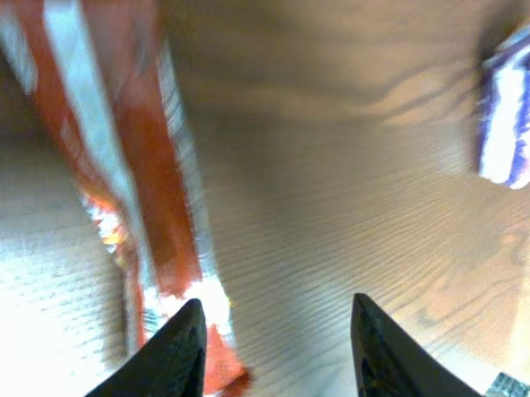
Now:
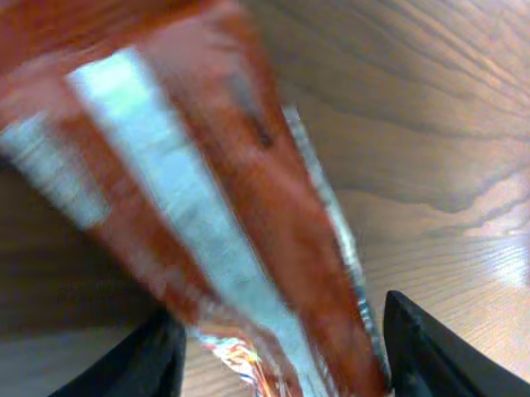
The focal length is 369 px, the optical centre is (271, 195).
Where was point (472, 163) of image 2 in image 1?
[375, 63]
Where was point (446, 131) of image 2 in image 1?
[343, 38]
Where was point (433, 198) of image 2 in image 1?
[344, 93]
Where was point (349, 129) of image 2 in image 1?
[255, 42]
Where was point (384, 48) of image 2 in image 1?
out of view
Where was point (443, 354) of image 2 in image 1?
on the gripper
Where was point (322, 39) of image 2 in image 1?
out of view
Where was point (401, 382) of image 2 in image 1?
on the gripper
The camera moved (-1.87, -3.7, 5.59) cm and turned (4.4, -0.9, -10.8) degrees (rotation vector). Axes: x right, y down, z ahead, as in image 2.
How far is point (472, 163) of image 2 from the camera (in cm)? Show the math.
In image 1: (375, 63)
Lens distortion: small
Without the rotation = (375, 63) rotated by (-4.4, 0.9, 10.8) degrees = (399, 115)
Parallax in x = 399 − 472 = -73 px
Pixels from centre = 399 − 271 = 128 px
Depth = (focal length × move right − pixels from centre × move ahead) ÷ parallax = (369 × (-1.87) − 128 × 5.59) ÷ (-73) = (-690.03 − 715.52) ÷ (-73) = -1405.55 ÷ (-73) = 19.3 cm
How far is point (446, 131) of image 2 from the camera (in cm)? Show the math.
In image 1: (343, 38)
Lens distortion: small
Without the rotation = (343, 38) rotated by (-4.4, 0.9, 10.8) degrees = (372, 86)
Parallax in x = 372 − 446 = -74 px
Pixels from centre = 372 − 271 = 101 px
Depth = (focal length × move right − pixels from centre × move ahead) ÷ parallax = (369 × (-1.87) − 101 × 5.59) ÷ (-74) = (-690.03 − 564.59) ÷ (-74) = -1254.62 ÷ (-74) = 17.0 cm
